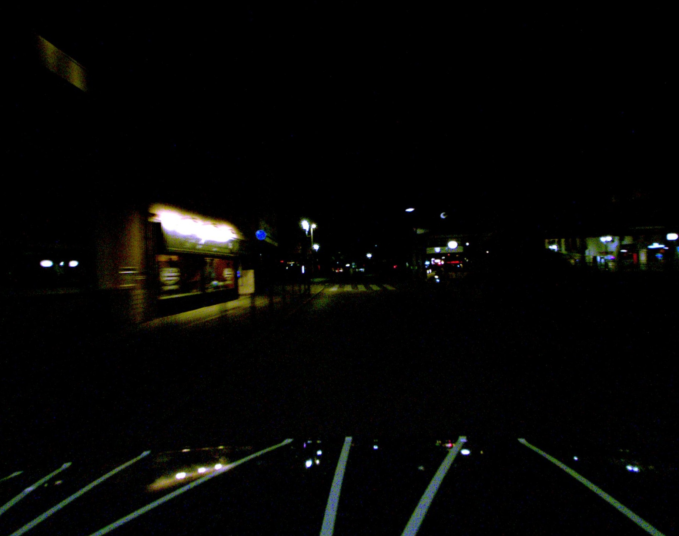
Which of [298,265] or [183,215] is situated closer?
[183,215]

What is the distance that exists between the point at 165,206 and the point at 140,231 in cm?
147

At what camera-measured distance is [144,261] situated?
10.2 metres

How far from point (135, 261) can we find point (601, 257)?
61316 mm

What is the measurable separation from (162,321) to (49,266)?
3698 mm

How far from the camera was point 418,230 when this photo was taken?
22851mm

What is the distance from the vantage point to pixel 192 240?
40.6 feet

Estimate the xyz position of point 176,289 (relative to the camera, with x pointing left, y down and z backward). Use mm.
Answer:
(6522, 841, -13665)

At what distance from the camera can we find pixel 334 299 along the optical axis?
1723 cm

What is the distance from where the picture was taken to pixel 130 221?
965cm

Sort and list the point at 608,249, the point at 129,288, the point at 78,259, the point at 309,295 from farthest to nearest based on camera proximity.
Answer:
the point at 608,249 → the point at 309,295 → the point at 129,288 → the point at 78,259

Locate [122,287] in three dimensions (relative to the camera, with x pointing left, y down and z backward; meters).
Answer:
(5.84, 0.52, -9.25)

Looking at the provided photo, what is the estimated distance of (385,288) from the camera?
82.5 ft

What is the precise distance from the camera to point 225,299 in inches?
613

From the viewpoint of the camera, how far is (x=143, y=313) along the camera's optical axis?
9987 mm

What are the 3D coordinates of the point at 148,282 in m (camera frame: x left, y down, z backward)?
(5.67, 0.43, -10.17)

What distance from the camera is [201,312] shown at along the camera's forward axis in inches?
507

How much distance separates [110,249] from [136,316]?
202 cm

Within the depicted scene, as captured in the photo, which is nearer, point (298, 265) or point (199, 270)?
point (199, 270)

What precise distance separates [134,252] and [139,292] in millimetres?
1164

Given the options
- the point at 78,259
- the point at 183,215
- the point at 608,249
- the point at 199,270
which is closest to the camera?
the point at 78,259

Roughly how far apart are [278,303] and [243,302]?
221 centimetres

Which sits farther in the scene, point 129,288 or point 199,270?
point 199,270
